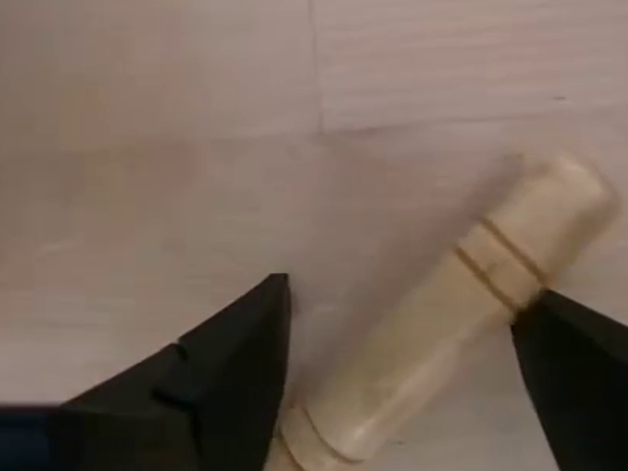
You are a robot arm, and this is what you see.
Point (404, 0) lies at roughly 9.9 cm from the camera.
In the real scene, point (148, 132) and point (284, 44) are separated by 3.3 cm, point to point.
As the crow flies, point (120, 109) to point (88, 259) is 3.2 cm.
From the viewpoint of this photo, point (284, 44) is 10.2 cm away.
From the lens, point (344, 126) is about 10.3 cm away.
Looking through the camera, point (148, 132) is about 10.7 cm away.
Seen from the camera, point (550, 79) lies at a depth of 9.8 cm.
